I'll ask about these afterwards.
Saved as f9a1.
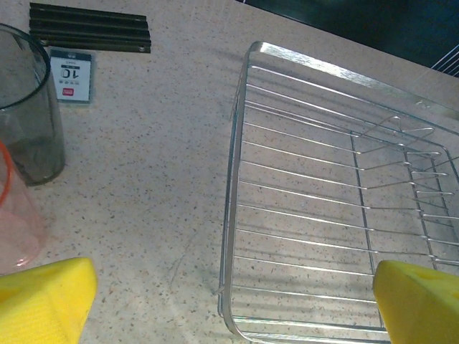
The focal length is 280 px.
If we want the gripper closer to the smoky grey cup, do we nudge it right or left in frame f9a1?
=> left
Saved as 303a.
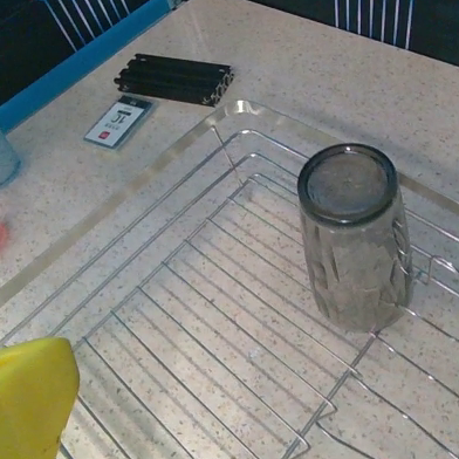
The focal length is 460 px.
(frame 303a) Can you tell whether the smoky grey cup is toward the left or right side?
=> right
